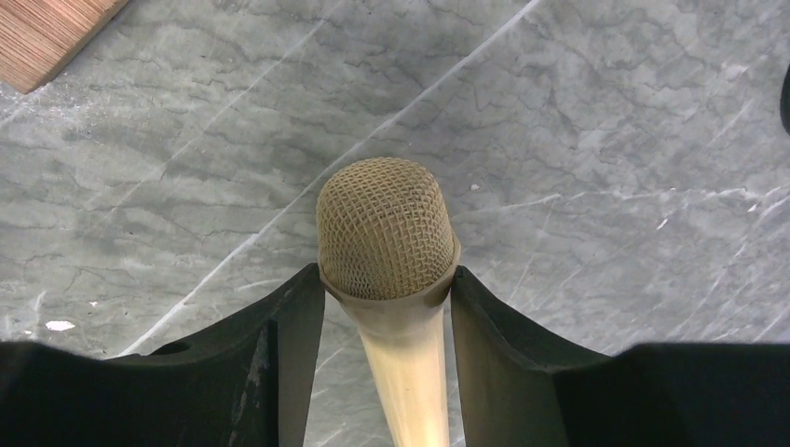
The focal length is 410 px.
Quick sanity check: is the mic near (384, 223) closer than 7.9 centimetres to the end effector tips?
yes
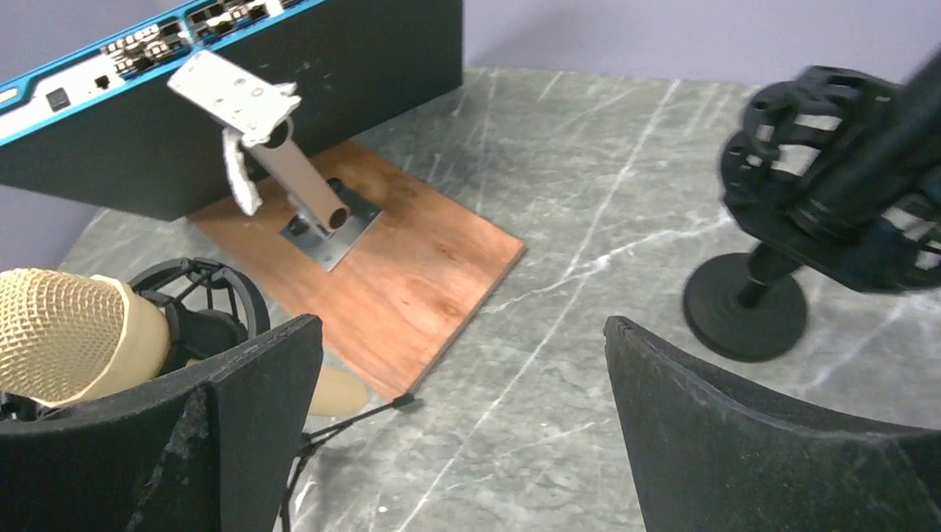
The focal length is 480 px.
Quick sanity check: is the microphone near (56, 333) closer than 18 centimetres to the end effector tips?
yes
